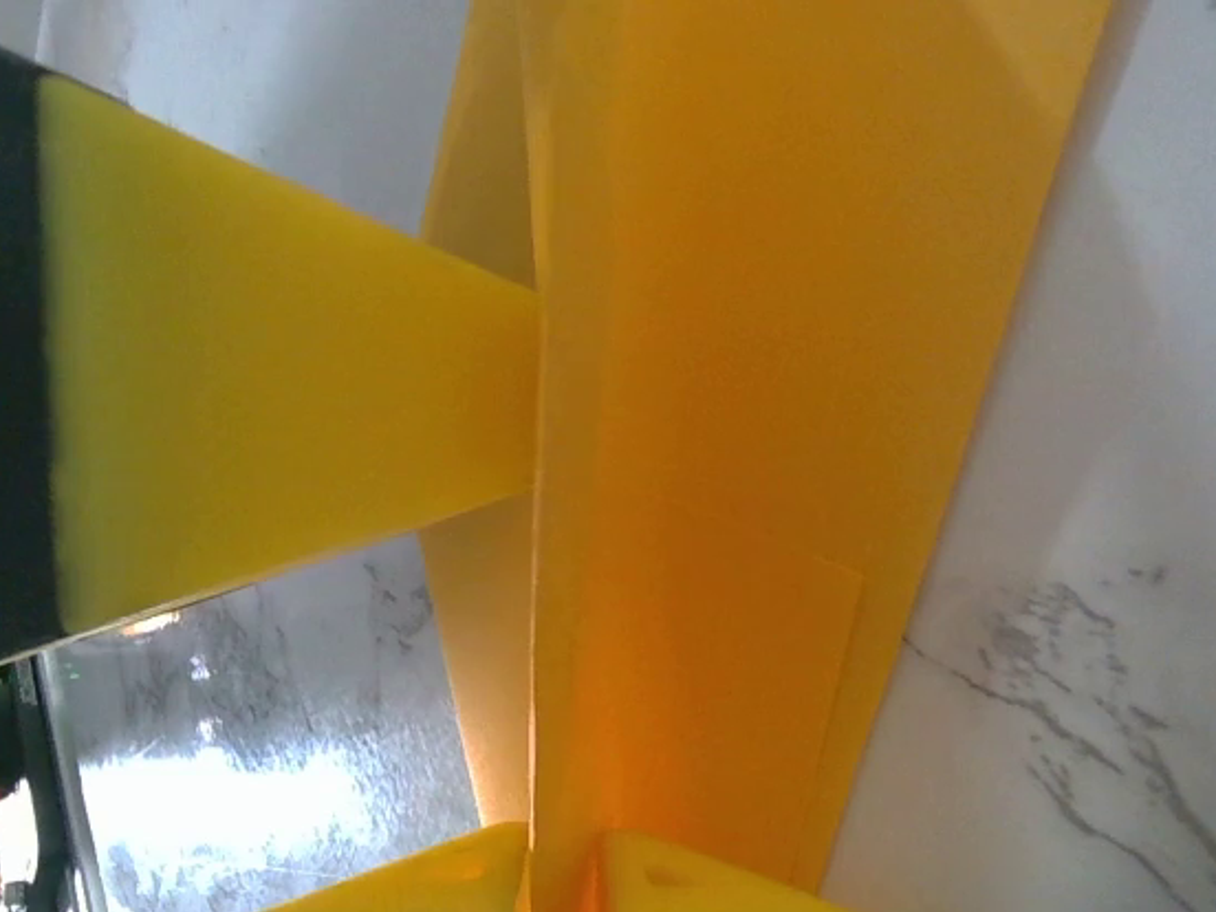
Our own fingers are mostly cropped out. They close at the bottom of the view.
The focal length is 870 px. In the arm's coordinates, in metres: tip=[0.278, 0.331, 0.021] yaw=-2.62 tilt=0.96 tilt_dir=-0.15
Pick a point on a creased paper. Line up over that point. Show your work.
Creased paper: pixel (743, 441)
Where the gripper would land: (571, 870)
Error right in the image ≈ 0.018 m
Error up in the image ≈ 0.045 m
Image right, in the arm's axes = (cos(yaw), sin(yaw)) = (cos(-2.62), sin(-2.62)) = (-0.867, -0.498)
Image up, in the arm's axes = (-sin(yaw), cos(yaw)) = (0.498, -0.867)
Move = error right * image right + error up * image up = 0.018 * (-0.867, -0.498) + 0.045 * (0.498, -0.867) = (0.007, -0.048) m
New position = tip + move = (0.278, 0.331) + (0.007, -0.048) = (0.285, 0.283) m
Length of the move = sqrt(0.007^2 + (-0.048)^2) = 0.049 m
Lined up to begin with (within 0.02 m)? 0.049 >= 0.02, so no
